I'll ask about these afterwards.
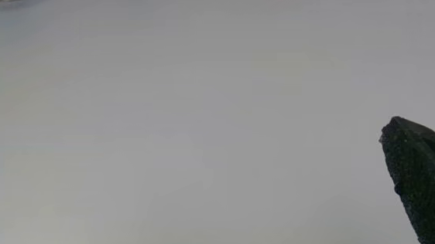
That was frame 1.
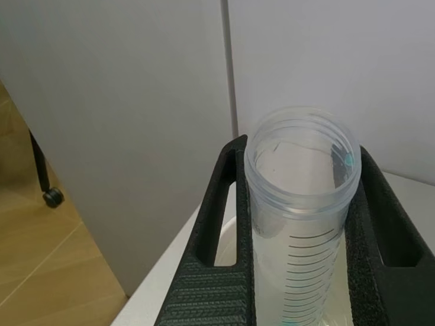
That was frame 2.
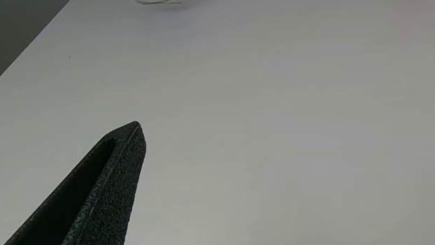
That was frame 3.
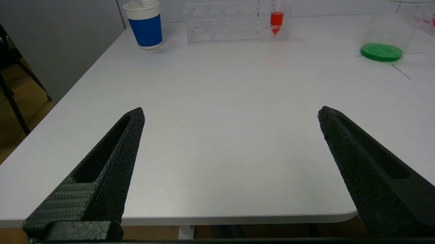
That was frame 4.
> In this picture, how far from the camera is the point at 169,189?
0.24 metres
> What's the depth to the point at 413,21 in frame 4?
0.37 metres
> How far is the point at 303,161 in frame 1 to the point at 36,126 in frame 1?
0.18 metres
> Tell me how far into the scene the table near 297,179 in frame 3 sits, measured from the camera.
0.29 metres
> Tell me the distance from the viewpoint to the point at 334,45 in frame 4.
0.49 metres
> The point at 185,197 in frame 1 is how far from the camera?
0.29 metres
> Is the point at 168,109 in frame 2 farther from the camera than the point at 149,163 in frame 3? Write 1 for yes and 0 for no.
1
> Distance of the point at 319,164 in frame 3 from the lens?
0.30 metres
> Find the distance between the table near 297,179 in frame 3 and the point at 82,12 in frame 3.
0.37 metres
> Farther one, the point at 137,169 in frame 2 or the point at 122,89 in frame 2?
the point at 137,169 in frame 2
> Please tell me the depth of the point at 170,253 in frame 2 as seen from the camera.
0.29 metres
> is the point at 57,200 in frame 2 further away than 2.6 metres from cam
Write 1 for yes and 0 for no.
0
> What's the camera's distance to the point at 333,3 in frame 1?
0.47 metres
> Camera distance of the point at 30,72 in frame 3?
0.45 metres
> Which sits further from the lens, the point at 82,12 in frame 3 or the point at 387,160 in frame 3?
the point at 82,12 in frame 3
